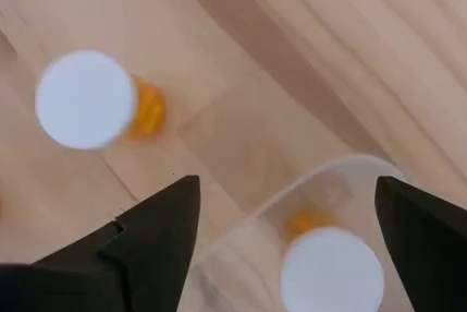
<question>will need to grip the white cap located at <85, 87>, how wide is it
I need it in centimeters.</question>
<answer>Best guess: 4.5 centimeters.</answer>
